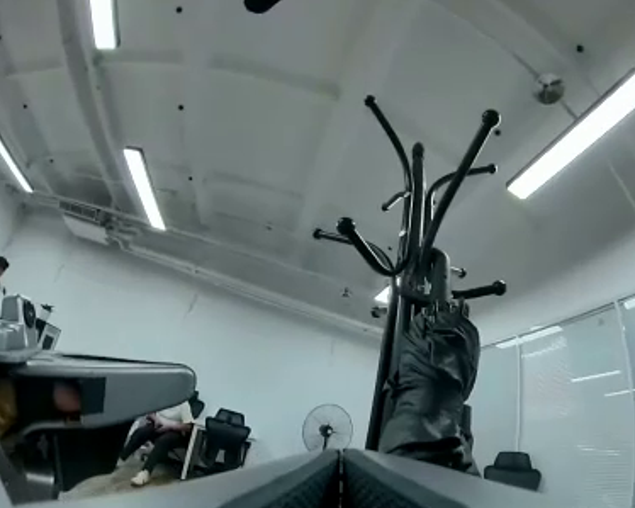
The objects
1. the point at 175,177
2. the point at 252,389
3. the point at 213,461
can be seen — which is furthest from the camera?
the point at 175,177

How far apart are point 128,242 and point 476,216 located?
533.7 centimetres

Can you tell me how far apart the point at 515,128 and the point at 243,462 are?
5.010m

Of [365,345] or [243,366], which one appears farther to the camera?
[365,345]

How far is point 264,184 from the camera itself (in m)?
3.701

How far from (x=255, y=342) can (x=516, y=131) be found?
14.350 feet

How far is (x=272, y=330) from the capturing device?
4.078 m

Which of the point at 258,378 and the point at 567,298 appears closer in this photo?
the point at 567,298

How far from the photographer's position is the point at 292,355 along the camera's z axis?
388.2 cm

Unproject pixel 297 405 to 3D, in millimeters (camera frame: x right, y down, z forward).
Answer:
(-336, 2265, 3424)

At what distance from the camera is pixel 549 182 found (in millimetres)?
2201

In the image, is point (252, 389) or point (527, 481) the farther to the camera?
point (252, 389)

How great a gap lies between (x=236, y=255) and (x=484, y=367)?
14.443 ft

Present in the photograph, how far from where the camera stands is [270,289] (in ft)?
14.578

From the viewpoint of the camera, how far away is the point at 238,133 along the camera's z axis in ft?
10.281

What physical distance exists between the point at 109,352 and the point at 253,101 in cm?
405.1

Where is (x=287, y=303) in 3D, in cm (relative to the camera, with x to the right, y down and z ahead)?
(-50.0, 80.2, 418.4)

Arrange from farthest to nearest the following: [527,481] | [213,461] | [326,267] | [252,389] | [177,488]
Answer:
[326,267]
[252,389]
[213,461]
[527,481]
[177,488]

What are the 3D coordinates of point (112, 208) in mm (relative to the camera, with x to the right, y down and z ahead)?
(-3626, -988, 4092)

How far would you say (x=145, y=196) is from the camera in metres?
2.742

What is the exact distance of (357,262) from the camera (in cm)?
448.9

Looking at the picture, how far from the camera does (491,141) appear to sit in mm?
2310

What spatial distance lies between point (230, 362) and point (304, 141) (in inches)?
128.29
